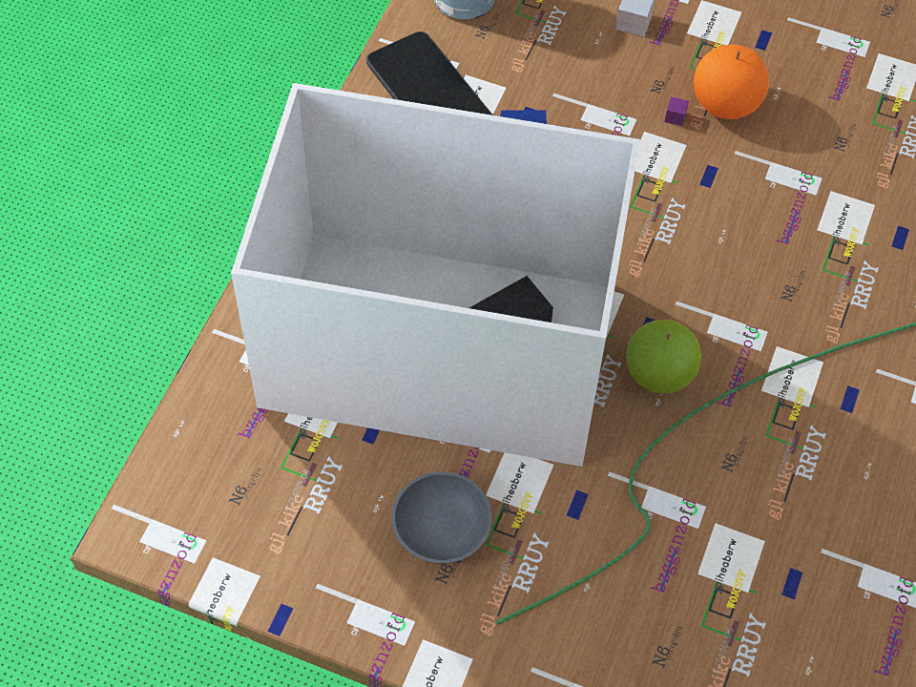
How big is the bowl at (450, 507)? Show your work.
Physical size ≈ 8.4 cm
Edge pixels: (408, 551), (475, 483)
Size in pixels = √((475 − 408)² + (551 − 483)²) = 95 px
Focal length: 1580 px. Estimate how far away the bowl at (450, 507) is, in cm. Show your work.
Depth = focal length × physical size / size in pixels = 1580 × 8.4 / 95 = 139.7 cm
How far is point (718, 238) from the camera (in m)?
1.546
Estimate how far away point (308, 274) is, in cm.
151.3
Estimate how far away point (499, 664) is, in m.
1.317
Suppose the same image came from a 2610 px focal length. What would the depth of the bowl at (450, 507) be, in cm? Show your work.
Depth = focal length × physical size / size in pixels = 2610 × 8.4 / 95 = 230.8 cm
